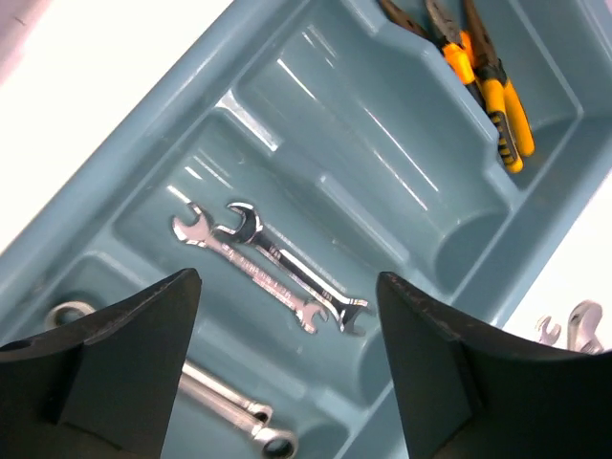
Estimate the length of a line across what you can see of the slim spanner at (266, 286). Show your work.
Real size: about 13.5 cm
Endpoints: (191, 225), (314, 325)
Size in the image = sqrt((314 - 191)^2 + (325 - 225)^2) = 159 px
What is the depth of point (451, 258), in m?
0.346
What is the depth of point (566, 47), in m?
0.309
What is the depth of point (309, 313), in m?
0.323
